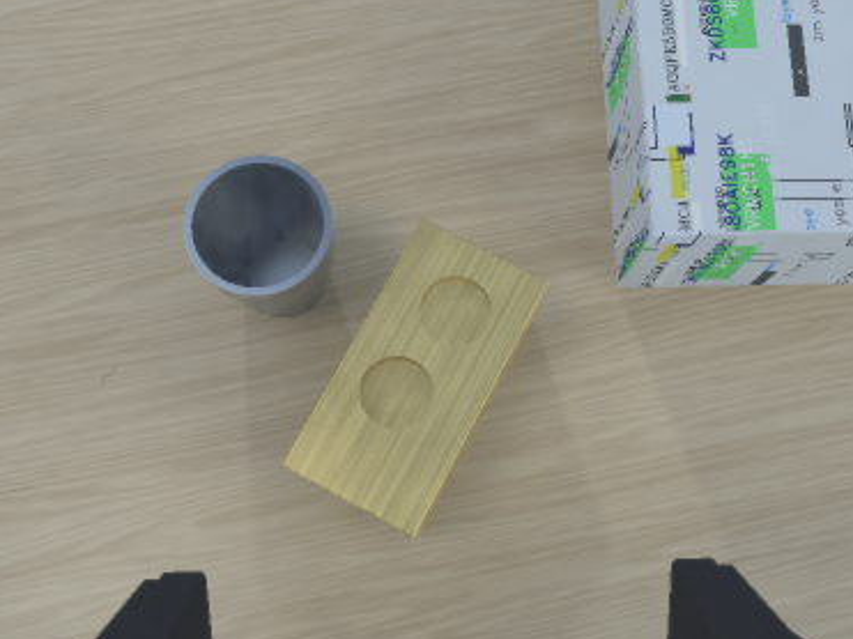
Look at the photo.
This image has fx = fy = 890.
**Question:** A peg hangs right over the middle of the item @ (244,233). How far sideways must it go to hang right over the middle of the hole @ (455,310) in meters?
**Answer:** 0.07

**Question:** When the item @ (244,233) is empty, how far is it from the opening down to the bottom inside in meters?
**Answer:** 0.05

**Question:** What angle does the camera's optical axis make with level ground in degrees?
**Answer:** 75

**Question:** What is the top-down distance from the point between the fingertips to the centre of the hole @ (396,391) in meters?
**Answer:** 0.06

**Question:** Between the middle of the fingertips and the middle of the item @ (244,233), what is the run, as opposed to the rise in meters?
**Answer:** 0.13

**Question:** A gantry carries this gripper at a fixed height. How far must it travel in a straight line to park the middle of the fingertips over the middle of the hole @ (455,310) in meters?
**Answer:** 0.09

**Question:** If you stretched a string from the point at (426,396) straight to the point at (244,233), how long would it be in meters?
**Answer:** 0.09

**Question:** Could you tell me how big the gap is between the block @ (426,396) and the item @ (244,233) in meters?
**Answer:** 0.02

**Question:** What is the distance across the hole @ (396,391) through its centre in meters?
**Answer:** 0.02

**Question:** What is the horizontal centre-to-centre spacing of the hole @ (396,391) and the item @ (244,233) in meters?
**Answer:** 0.07

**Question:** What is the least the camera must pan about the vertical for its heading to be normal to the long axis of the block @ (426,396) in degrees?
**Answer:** 62

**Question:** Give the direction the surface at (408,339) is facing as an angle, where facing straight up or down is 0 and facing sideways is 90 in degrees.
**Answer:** 0

